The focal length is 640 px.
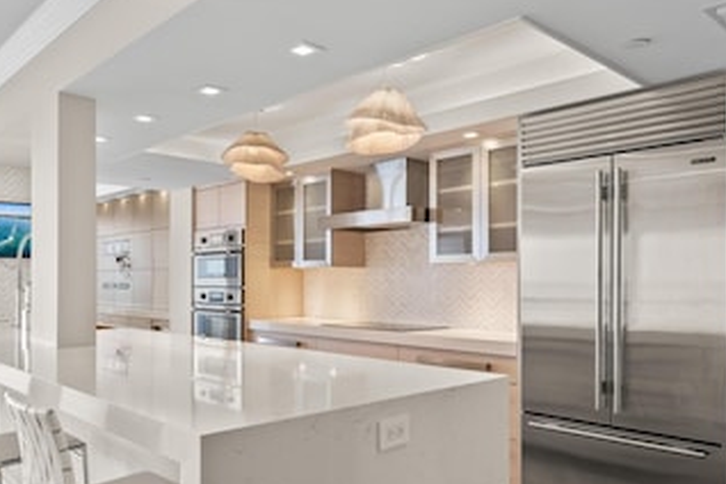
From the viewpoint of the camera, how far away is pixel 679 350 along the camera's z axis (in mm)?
3127

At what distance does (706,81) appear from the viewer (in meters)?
3.15

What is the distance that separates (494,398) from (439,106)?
2621 millimetres

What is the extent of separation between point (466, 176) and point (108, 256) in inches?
215

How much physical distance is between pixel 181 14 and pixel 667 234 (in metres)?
2.39

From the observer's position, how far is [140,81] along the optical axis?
9.87ft

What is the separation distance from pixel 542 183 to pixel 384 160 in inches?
64.9

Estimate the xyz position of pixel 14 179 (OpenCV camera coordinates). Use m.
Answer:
(-2.76, -0.49, 4.84)

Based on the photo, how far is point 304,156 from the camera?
17.0ft

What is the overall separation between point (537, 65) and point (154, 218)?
15.9ft

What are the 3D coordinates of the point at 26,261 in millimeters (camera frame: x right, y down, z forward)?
(-2755, 160, 4953)

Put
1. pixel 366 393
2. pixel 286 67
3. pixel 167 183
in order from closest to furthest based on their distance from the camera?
pixel 366 393 → pixel 286 67 → pixel 167 183

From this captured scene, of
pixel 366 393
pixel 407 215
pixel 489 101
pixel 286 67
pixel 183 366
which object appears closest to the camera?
pixel 366 393

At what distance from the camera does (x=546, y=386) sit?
3.54 metres

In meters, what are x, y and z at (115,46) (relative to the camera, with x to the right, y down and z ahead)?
(-1.05, -0.82, 2.66)

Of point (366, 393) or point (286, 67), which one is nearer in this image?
point (366, 393)

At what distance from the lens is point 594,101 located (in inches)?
137

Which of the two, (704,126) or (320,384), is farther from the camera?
(704,126)

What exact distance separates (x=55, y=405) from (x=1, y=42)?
262cm

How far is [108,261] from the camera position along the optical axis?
816cm

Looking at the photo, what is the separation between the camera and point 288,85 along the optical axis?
10.3ft

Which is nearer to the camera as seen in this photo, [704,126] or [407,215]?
[704,126]

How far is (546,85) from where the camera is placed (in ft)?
12.3
